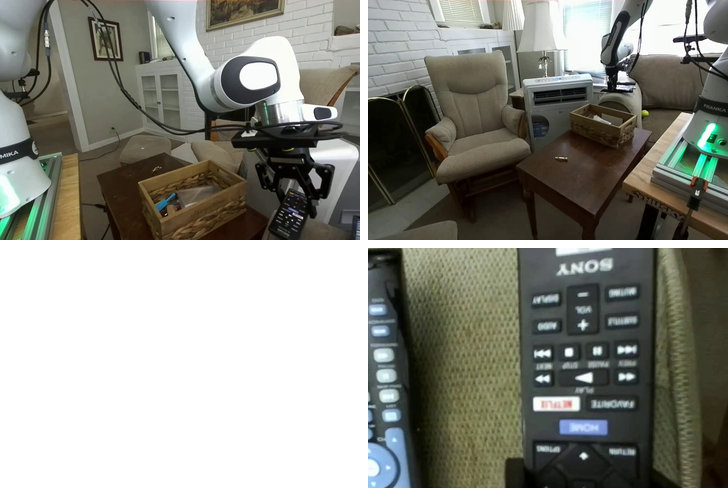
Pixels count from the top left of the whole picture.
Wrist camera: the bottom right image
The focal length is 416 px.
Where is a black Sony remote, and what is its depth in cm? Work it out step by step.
Position in the image: (584, 411)
Opposite edges: (521, 396), (653, 399)
Apparent span = √((653 - 521)² + (399 - 396)²) = 132 px
Real span ≈ 4.3 cm
Distance from the camera = focal length × real span / apparent span = 416 × 4.3 / 132 = 13.6 cm
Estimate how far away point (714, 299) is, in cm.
80.5
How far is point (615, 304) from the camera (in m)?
0.128
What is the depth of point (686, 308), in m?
0.201
